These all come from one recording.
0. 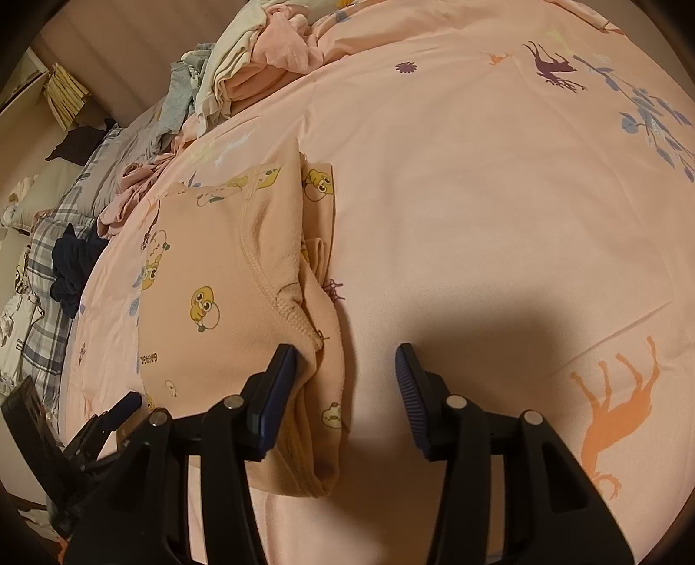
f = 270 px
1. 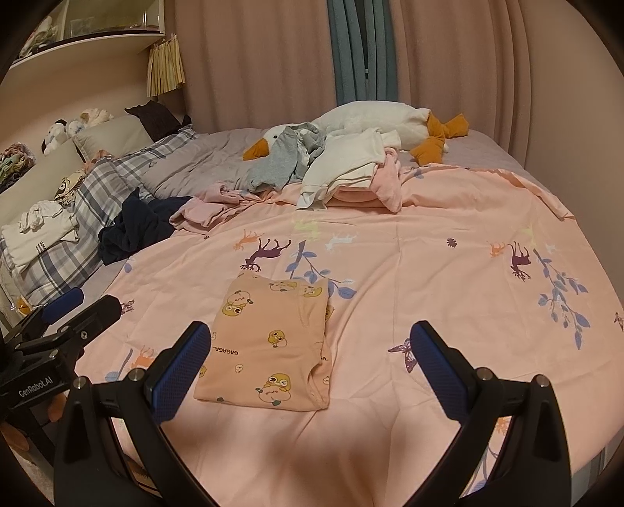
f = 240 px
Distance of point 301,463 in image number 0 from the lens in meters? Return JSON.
{"answer_m": 0.094}
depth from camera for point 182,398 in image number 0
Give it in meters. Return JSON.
{"answer_m": 0.142}
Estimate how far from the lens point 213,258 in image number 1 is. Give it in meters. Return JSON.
{"answer_m": 0.536}
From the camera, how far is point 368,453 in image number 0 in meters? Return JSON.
{"answer_m": 0.105}
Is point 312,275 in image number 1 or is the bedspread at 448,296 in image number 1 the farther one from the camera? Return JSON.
{"answer": "point 312,275 in image number 1"}
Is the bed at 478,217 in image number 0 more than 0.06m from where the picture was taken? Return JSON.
{"answer": true}
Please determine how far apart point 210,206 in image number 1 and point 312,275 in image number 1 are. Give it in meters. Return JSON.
{"answer_m": 0.404}
